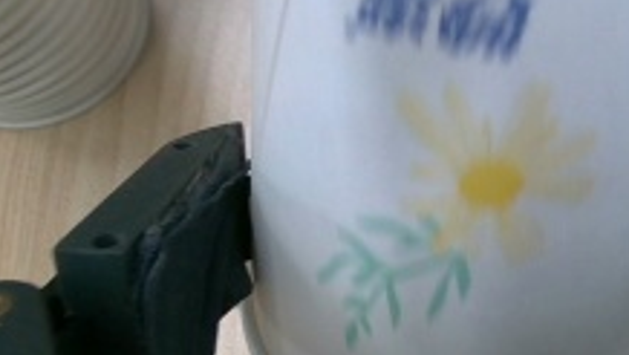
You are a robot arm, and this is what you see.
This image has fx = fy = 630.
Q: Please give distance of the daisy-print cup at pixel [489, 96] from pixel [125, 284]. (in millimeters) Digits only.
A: 42
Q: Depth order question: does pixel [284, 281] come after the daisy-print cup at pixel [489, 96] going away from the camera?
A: yes
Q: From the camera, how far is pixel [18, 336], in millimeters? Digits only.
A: 66
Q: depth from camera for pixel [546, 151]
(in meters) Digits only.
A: 0.058
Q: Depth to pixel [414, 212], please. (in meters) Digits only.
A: 0.064
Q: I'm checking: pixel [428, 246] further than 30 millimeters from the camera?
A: yes
